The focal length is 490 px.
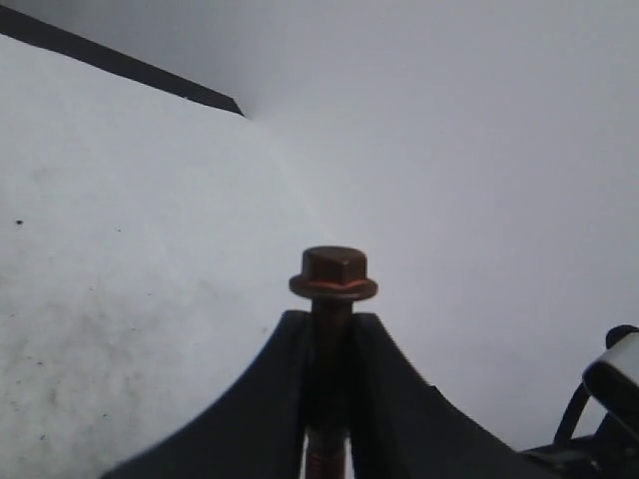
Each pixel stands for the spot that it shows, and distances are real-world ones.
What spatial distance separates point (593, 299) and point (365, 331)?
1.945 ft

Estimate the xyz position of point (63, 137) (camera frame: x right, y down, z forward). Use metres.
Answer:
(-0.220, -0.069, 0.426)

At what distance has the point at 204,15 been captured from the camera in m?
0.88

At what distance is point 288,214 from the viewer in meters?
0.70

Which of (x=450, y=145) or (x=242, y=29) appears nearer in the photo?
(x=450, y=145)

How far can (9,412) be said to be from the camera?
9.99 inches

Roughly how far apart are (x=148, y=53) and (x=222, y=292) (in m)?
0.66

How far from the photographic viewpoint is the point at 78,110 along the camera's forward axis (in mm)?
467

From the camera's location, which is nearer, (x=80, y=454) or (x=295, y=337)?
(x=295, y=337)

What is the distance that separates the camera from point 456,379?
2.211ft

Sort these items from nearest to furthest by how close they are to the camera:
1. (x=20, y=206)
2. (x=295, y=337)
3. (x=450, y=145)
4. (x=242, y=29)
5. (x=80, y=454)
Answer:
(x=295, y=337)
(x=80, y=454)
(x=20, y=206)
(x=450, y=145)
(x=242, y=29)

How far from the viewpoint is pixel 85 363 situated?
305 millimetres

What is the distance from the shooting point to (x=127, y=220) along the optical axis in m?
0.42

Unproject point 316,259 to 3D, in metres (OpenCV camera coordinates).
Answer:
(-0.001, 0.010, 0.113)

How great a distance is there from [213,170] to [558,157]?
42.7cm

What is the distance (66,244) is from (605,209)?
57.2cm

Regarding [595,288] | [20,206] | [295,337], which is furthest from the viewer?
[595,288]

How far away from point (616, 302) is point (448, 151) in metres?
0.28

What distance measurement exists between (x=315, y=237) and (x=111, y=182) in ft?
1.12

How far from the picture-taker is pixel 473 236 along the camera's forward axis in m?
0.66

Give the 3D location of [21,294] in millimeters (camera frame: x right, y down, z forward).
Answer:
(-181, 46, 301)

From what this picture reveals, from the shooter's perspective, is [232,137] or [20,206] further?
[232,137]

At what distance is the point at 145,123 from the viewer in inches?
21.62
